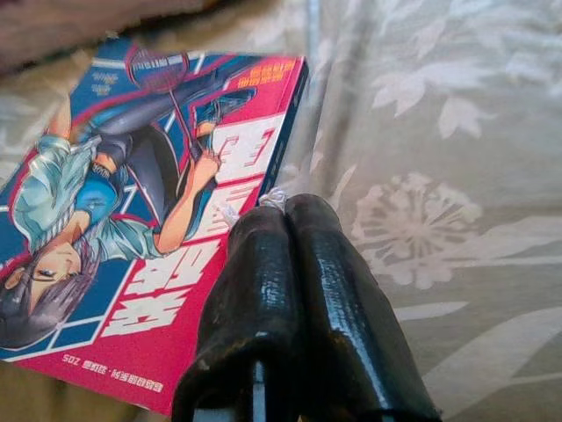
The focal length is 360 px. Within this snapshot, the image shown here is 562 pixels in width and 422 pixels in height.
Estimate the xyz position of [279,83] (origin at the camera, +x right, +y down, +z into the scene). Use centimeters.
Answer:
(0.1, -7.6, 21.5)

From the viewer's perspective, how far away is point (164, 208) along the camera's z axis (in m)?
0.18

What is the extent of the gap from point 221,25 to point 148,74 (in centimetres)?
7.4

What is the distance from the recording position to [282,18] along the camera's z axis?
259 mm

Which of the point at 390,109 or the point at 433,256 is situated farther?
the point at 390,109

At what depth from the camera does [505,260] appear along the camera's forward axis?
14.8cm

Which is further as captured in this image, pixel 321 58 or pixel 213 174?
pixel 321 58

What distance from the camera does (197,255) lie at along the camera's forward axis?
0.533 ft

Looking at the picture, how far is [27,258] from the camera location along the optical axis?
0.577 ft

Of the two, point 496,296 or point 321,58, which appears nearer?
point 496,296

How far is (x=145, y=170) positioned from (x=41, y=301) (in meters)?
0.08

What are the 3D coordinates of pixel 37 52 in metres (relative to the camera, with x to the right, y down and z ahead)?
(-0.184, -0.120, 0.270)

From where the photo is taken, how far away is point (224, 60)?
0.23m

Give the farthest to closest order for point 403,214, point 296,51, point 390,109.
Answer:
point 296,51
point 390,109
point 403,214

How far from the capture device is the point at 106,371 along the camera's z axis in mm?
142

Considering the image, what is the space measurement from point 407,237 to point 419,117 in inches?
2.95

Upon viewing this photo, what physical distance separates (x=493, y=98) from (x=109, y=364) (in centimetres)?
23.0

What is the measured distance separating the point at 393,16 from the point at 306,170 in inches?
5.75

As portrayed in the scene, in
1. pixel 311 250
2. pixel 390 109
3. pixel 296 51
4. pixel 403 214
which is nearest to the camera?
pixel 311 250

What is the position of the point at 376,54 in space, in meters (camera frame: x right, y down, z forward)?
(0.063, -0.099, 0.225)

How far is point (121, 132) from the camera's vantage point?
0.21 metres

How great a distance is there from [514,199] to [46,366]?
21.7 centimetres

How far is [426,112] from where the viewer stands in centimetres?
19.5
